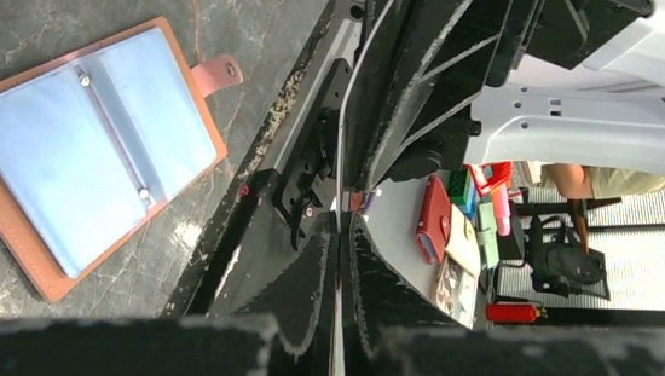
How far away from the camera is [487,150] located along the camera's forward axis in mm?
419

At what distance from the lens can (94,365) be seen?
3.3 cm

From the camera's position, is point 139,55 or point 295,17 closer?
point 139,55

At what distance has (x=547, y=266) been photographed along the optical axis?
12.272ft

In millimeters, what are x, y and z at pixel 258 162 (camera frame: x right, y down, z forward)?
(-60, -21, 427)

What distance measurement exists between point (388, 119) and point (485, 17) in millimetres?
63

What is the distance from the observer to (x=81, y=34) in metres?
0.29

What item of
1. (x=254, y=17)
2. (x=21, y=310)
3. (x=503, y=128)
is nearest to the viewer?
(x=21, y=310)

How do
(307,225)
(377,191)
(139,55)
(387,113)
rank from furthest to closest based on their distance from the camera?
1. (377,191)
2. (307,225)
3. (139,55)
4. (387,113)

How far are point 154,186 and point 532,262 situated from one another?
152.61 inches

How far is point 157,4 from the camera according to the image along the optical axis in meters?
0.34

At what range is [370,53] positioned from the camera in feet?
0.50

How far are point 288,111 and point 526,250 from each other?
3707 mm

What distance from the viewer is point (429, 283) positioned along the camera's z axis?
28.99 inches

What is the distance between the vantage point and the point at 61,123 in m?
0.27

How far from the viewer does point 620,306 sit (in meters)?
3.83

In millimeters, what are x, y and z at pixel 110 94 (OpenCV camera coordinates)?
(-126, -53, 297)

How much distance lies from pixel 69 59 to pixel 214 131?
11.4 cm

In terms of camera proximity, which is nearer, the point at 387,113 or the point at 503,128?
the point at 387,113

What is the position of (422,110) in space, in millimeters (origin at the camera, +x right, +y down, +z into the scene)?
(32, -27, 183)

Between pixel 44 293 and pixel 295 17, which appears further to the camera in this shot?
pixel 295 17

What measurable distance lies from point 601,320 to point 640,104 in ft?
12.88

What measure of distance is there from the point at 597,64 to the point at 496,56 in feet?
0.49
